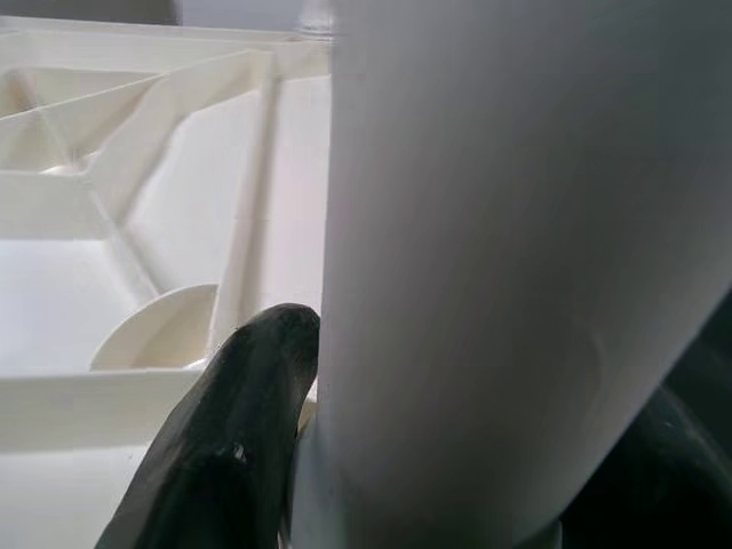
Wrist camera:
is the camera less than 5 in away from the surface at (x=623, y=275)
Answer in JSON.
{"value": true}
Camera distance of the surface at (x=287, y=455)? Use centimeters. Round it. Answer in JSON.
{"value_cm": 7}
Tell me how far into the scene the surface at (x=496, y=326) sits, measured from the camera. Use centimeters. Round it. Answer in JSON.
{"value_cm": 5}
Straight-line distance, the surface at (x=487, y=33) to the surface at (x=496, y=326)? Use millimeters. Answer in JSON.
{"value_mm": 32}
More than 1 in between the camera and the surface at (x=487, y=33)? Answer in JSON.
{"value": true}
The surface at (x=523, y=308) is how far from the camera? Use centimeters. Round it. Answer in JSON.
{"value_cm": 5}
